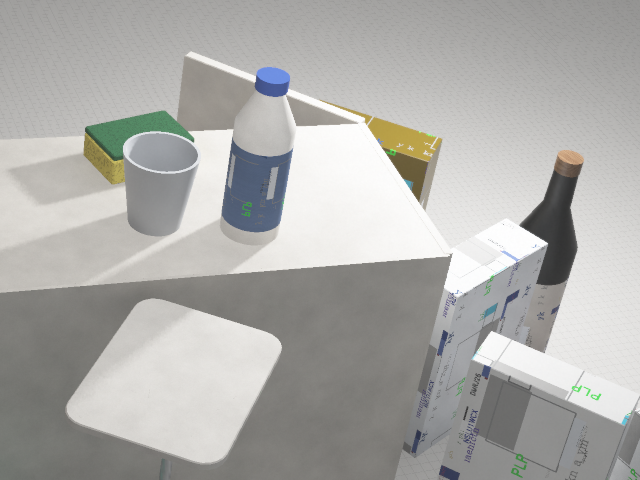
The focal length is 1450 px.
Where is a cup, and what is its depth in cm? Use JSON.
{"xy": [158, 190], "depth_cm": 129.5}
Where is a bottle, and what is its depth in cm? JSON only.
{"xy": [259, 162], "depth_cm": 129.4}
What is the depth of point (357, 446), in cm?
150.0
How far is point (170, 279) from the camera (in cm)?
128.4
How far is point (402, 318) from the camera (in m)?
1.412
